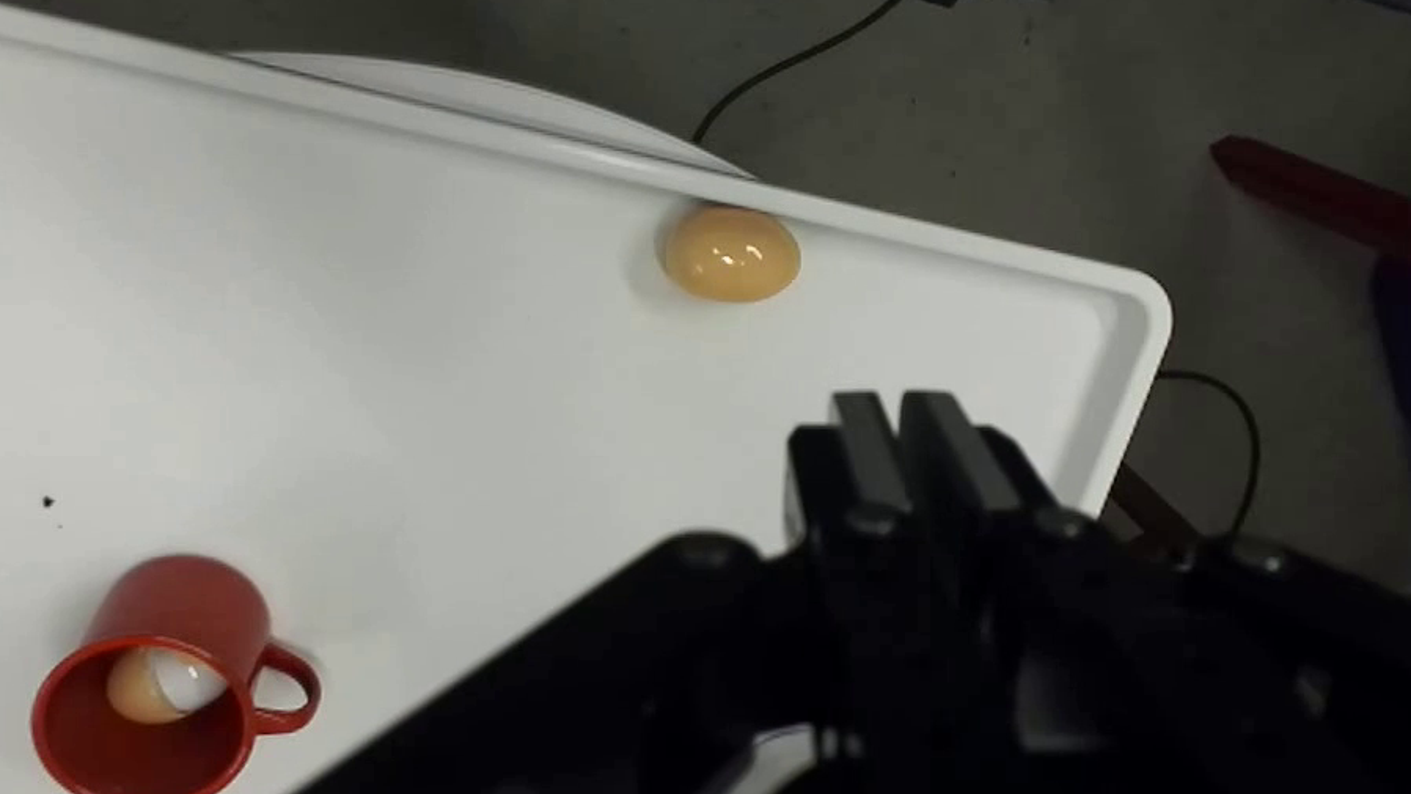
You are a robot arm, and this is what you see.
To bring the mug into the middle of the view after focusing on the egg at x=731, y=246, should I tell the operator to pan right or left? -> Left
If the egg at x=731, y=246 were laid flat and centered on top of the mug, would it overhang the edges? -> No
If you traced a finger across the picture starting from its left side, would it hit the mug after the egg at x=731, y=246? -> No
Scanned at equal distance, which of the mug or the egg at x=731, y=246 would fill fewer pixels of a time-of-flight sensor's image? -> The egg
